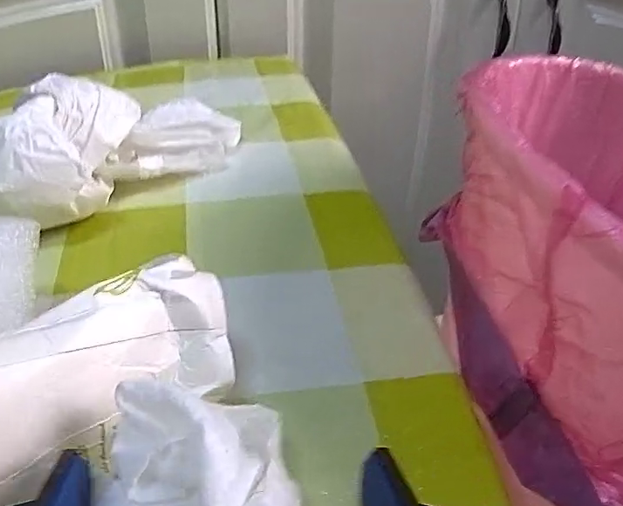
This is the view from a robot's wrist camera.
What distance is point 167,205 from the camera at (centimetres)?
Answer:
25.1 centimetres
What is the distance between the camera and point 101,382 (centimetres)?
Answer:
12.3 centimetres
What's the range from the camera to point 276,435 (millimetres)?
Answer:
114 millimetres
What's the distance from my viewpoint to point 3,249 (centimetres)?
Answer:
15.0 centimetres
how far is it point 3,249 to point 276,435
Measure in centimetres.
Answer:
10.5 centimetres
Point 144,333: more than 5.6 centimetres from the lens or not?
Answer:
yes
